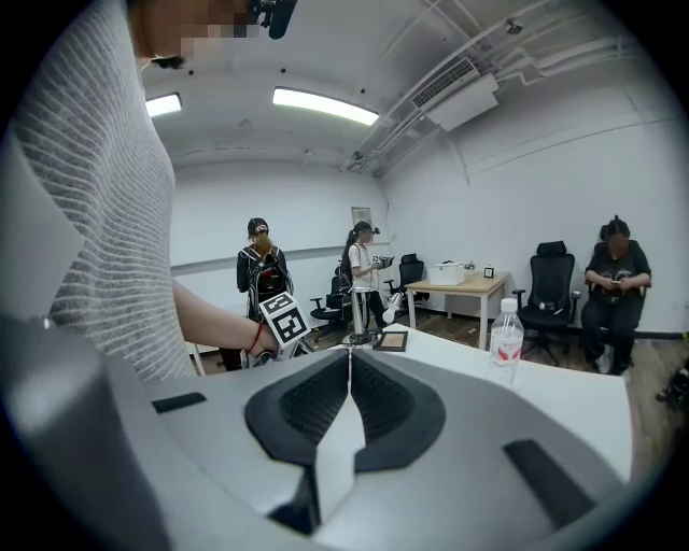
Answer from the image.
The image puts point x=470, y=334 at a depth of 1.76 meters.
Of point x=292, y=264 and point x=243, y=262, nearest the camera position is point x=243, y=262.
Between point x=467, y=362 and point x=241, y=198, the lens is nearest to point x=467, y=362.
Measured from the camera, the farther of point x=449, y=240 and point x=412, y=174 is point x=412, y=174.
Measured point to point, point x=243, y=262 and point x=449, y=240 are 2.68 meters apart.
